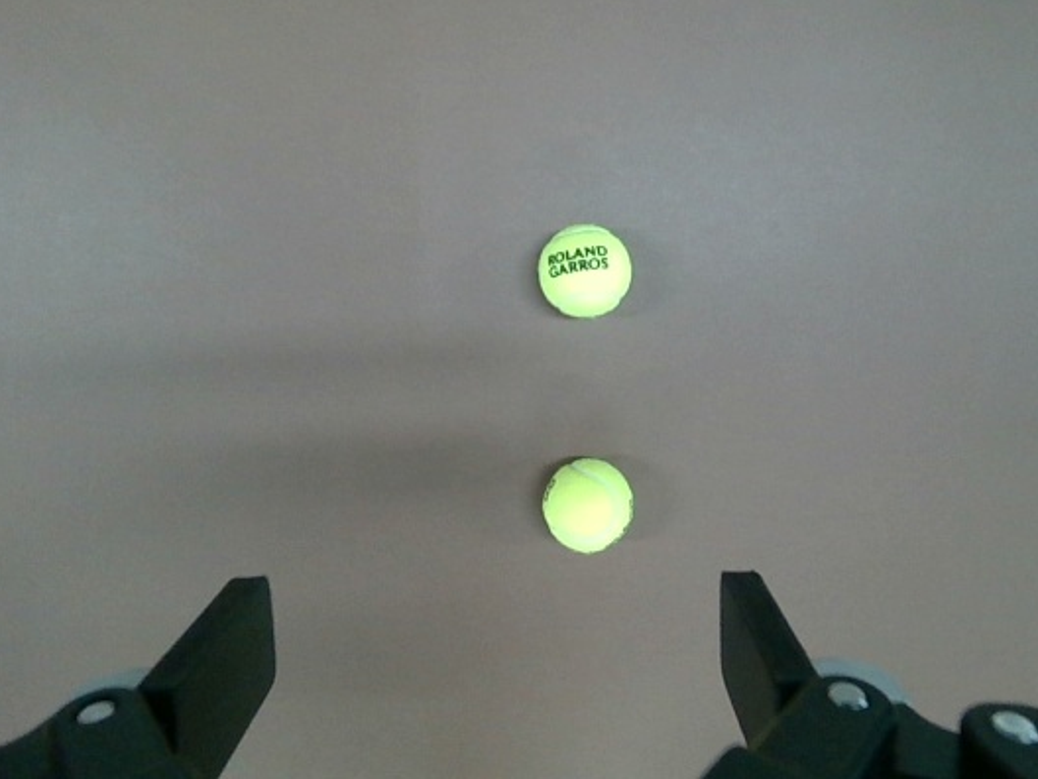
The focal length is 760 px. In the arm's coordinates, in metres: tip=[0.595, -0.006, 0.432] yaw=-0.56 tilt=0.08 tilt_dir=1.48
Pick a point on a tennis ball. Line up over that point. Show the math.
Tennis ball: at (584, 262)
Spot straight below the gripper: (548, 360)
Error right in the image ≈ 0.028 m
Error up in the image ≈ 0.074 m
Image right, in the arm's axes = (cos(yaw), sin(yaw)) = (cos(-0.56), sin(-0.56)) = (0.847, -0.531)
Image up, in the arm's axes = (-sin(yaw), cos(yaw)) = (0.531, 0.847)
Move = error right * image right + error up * image up = 0.028 * (0.847, -0.531) + 0.074 * (0.531, 0.847) = (0.063, 0.048) m
Target = tip + move = (0.595, -0.006) + (0.063, 0.048) = (0.658, 0.042) m
Distance to move = sqrt(0.063^2 + 0.048^2) = 0.079 m
Lined up before moving (within 0.02 m)? 0.079 >= 0.02, so no
